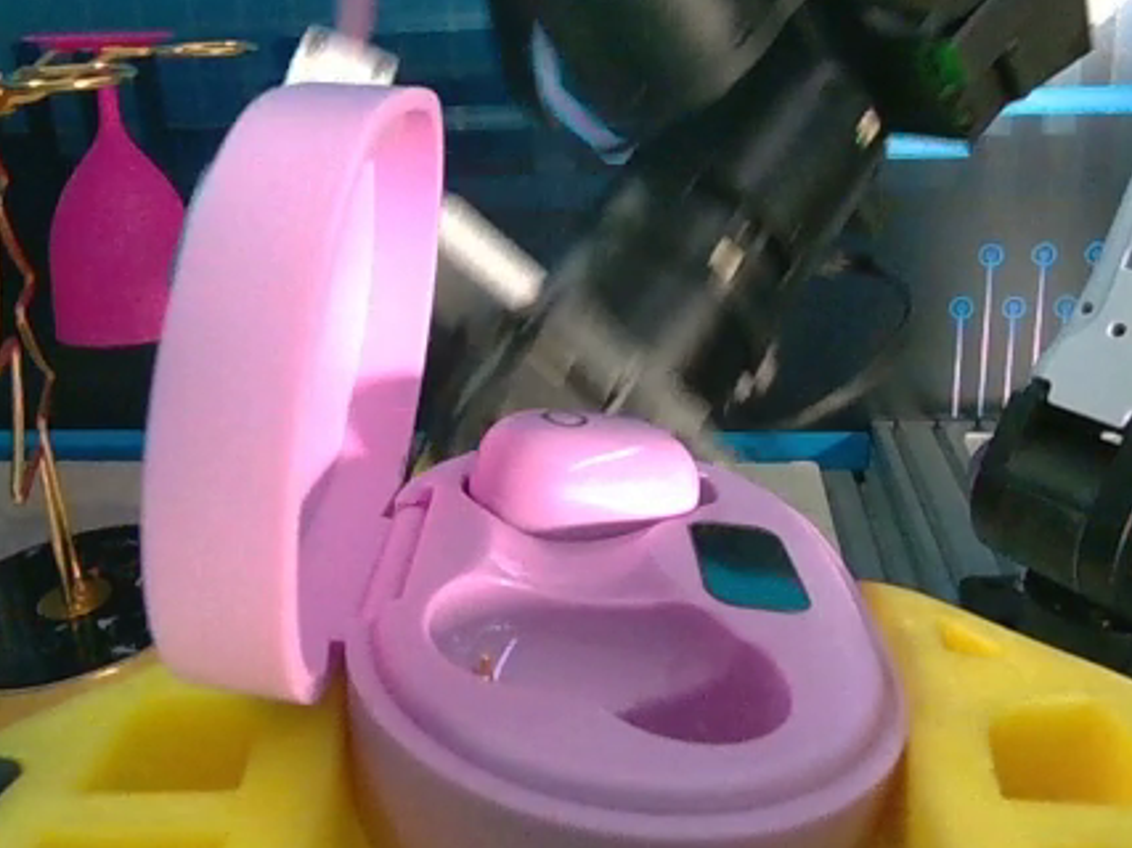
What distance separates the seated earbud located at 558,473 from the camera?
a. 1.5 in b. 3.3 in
b
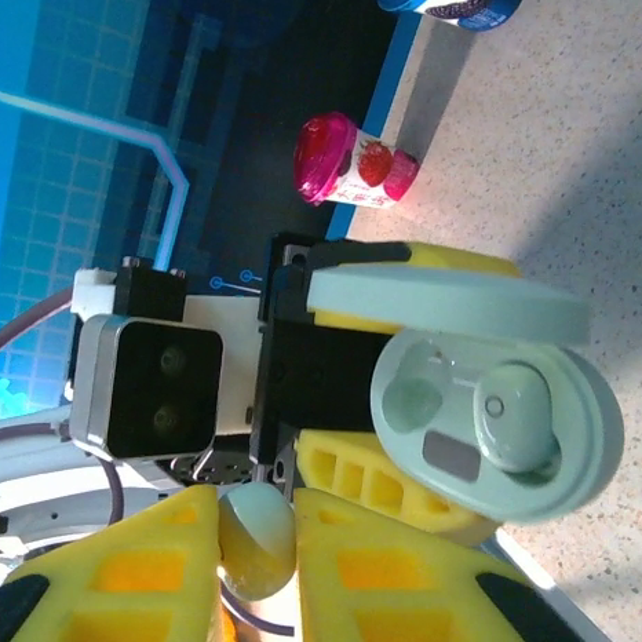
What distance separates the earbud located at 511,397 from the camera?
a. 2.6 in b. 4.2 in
b
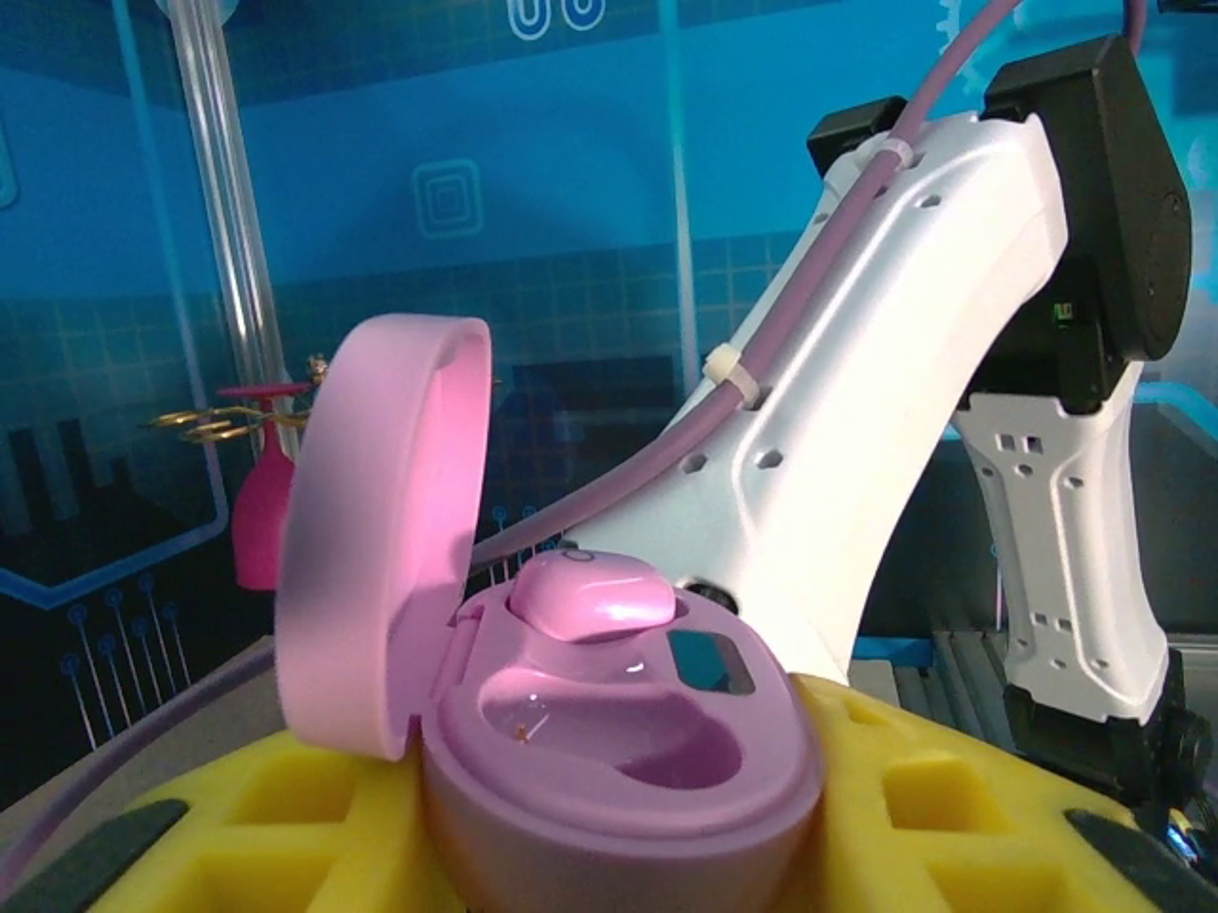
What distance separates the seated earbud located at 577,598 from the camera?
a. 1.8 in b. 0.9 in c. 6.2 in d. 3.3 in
d
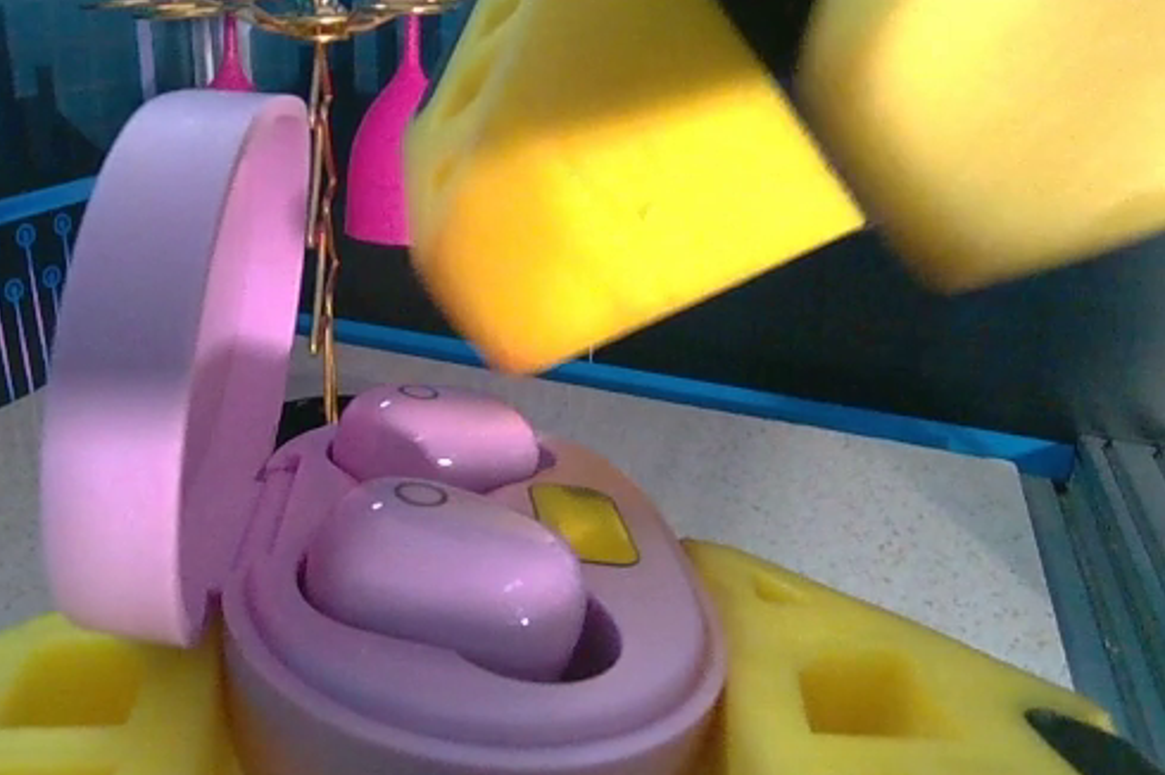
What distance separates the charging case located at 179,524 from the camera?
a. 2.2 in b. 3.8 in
a
